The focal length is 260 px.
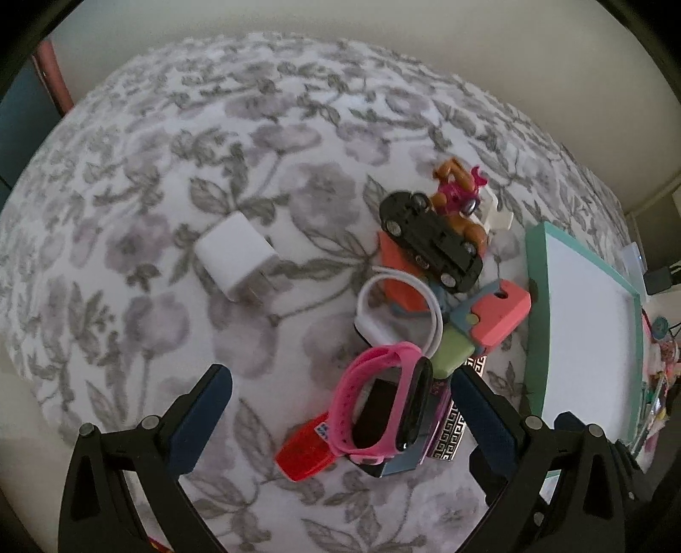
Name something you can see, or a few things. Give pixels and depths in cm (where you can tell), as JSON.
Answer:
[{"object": "black toy car", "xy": [430, 242], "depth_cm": 14.6}, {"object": "blanket", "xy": [255, 127], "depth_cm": 21.3}, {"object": "white charger", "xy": [236, 259], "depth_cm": 15.0}, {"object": "pink watch band", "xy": [383, 403]}]

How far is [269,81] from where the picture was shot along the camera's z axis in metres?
0.243

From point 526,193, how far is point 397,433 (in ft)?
0.969

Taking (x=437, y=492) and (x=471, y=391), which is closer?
(x=471, y=391)

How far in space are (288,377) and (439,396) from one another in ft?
0.324

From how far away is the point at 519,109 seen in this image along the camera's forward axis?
0.306m

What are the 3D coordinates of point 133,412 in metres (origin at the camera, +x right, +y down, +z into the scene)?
(-0.153, 0.089, 0.134)

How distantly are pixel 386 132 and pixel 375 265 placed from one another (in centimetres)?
15.1

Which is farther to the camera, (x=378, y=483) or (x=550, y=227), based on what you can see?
(x=550, y=227)

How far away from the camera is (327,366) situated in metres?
0.164

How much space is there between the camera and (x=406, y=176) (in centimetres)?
21.4

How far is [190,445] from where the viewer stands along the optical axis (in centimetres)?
6.5

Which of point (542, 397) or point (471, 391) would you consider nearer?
point (471, 391)

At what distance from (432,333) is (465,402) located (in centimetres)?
5.1

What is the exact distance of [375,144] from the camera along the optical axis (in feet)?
0.728

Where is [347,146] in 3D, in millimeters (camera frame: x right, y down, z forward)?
(8, -136, 217)

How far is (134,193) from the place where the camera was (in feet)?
0.593

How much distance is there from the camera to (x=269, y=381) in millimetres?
156
